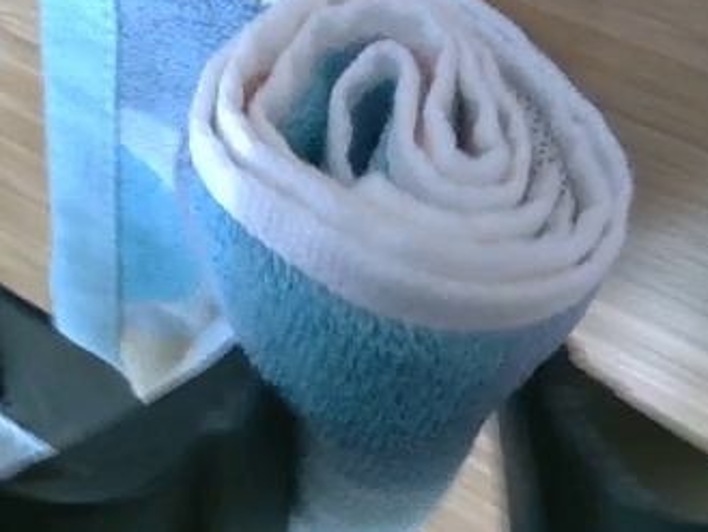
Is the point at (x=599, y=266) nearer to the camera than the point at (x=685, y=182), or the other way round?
The point at (x=599, y=266).
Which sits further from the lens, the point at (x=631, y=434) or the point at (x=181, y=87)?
The point at (x=181, y=87).
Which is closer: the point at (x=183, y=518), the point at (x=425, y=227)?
The point at (x=183, y=518).
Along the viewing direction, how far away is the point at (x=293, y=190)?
0.09 m.
